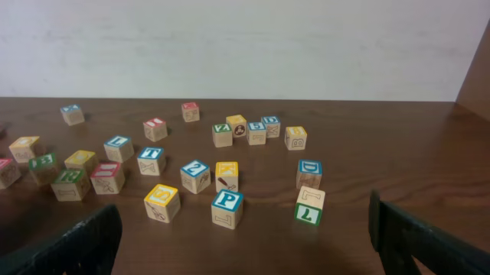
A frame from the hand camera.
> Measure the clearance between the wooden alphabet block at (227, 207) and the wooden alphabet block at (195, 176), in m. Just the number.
0.04
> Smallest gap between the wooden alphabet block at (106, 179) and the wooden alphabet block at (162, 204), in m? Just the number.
0.06
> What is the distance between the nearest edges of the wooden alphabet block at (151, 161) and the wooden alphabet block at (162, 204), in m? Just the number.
0.06
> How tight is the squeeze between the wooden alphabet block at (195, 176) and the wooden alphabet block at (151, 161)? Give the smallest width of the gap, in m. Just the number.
0.04
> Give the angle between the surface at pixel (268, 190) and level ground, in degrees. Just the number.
0
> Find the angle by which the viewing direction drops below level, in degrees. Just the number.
32
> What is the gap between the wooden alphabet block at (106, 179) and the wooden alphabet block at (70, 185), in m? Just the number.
0.01
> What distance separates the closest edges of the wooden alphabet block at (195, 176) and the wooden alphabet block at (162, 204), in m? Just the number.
0.03
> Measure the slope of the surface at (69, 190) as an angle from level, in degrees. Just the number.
87
